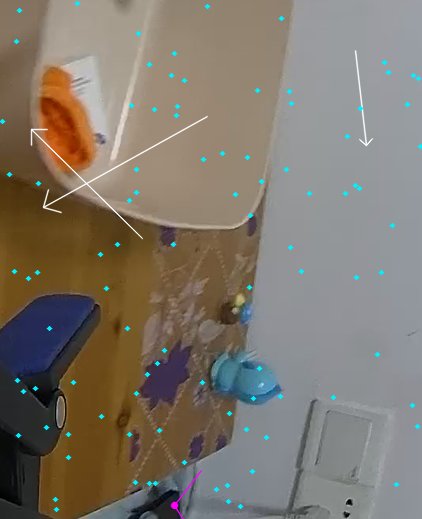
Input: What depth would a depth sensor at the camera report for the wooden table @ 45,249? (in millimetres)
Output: 380
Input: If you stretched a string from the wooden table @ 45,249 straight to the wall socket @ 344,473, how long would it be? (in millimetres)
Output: 421
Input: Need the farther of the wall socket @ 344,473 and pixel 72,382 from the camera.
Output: wall socket @ 344,473
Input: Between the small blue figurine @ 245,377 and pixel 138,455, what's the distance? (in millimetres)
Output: 135
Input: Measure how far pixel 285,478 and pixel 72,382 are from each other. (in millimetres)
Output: 336
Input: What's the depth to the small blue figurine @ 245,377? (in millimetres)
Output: 586
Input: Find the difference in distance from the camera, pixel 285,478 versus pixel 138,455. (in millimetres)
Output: 139
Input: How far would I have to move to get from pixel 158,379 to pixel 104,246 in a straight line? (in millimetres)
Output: 153
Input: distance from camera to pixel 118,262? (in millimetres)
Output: 451
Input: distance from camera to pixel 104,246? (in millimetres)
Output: 433
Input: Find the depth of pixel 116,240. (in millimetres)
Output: 444
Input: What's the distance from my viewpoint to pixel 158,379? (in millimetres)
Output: 525
